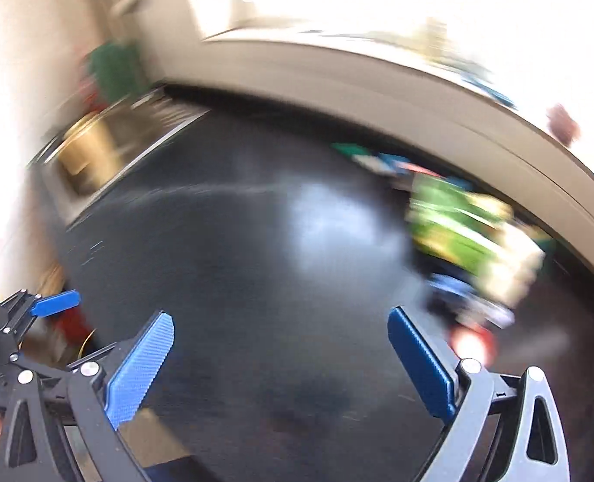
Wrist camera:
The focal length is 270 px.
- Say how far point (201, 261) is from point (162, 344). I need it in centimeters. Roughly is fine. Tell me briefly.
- Straight-line distance, point (201, 261) to point (162, 344): 25 cm.
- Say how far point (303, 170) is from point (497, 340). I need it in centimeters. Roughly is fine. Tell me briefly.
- Straight-line distance, point (303, 170) to point (497, 340): 38 cm.
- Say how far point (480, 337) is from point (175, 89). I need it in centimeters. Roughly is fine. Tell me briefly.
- Straight-line distance, point (480, 337) to point (175, 89): 86 cm.
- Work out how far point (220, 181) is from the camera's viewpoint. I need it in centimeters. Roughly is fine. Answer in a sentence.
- Point (220, 181) appears at a camera distance of 41 cm.
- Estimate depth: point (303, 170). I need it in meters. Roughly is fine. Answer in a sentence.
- Looking through the camera, point (303, 170) is about 0.42 m away.
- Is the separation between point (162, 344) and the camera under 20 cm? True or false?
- true
